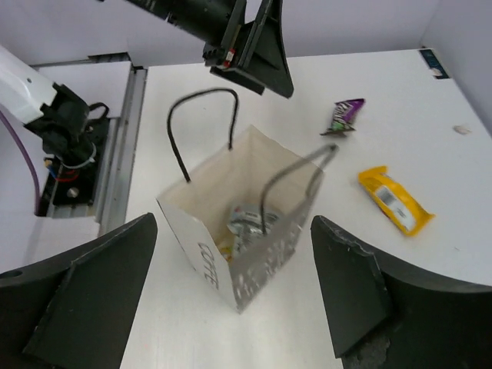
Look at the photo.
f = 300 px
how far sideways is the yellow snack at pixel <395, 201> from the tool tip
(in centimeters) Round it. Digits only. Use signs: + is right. 25
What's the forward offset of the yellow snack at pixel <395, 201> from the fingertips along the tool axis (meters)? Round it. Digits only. 0.21
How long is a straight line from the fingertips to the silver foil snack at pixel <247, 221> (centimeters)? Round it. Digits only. 30
